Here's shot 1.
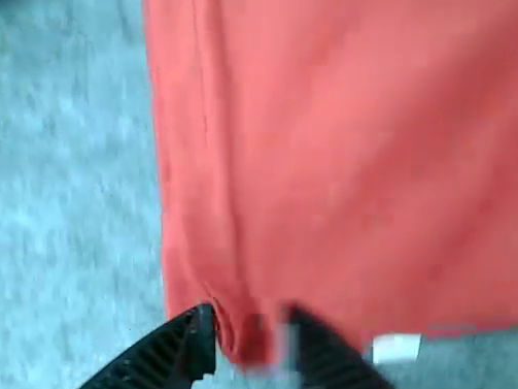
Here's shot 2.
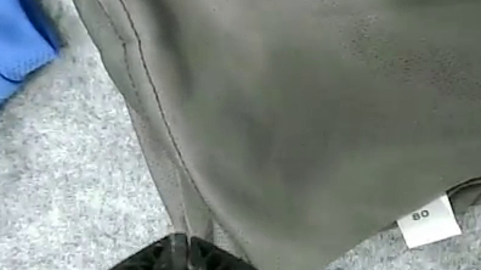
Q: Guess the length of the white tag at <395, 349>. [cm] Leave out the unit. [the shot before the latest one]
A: 1.6
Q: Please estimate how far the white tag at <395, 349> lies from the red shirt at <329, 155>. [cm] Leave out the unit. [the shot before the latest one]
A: 6.8
